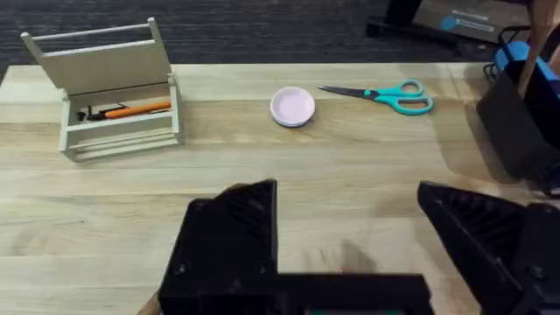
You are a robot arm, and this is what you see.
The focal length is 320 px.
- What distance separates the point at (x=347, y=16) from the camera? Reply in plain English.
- Its depth is about 1.958 m.
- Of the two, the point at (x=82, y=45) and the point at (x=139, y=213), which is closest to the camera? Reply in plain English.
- the point at (x=139, y=213)
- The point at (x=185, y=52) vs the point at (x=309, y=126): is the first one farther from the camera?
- Yep
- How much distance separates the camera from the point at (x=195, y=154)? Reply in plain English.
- Maybe 0.548 m.
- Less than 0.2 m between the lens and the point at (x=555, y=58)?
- Nope
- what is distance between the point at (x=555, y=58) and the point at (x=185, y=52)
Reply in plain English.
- 1.670 m
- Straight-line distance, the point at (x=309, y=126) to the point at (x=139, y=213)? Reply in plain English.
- I get 0.319 m.
